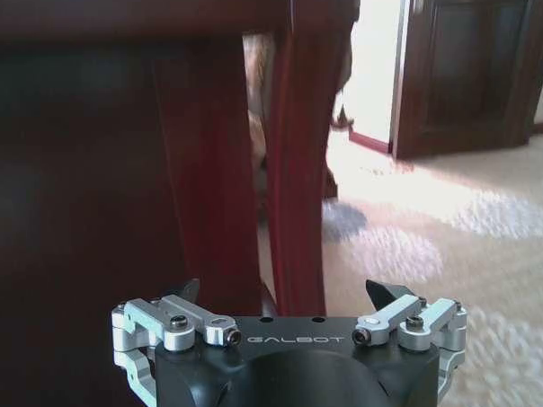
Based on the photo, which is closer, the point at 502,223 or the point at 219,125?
the point at 219,125

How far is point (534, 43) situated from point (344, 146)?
3.691 ft

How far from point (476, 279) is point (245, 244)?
0.70 m

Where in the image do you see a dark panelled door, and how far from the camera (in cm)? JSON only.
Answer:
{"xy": [469, 68], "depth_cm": 184.3}

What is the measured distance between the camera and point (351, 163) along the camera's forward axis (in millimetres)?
2064

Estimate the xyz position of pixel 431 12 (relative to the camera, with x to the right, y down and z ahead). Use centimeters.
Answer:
(76.0, -91.4, 167.6)

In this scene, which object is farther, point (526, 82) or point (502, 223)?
point (526, 82)

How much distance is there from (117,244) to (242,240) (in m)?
0.29

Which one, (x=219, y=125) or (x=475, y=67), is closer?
(x=219, y=125)

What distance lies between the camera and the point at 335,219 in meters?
1.43

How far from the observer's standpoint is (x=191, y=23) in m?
0.30

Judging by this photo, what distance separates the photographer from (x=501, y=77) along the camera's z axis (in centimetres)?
190.6

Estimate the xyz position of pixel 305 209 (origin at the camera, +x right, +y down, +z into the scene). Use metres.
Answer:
(0.045, 0.009, 0.476)

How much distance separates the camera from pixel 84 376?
2.314 ft

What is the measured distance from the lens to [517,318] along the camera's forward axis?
892 millimetres

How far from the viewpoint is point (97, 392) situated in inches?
26.42

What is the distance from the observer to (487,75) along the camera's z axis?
188.3 cm

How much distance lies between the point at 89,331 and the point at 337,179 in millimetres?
1352
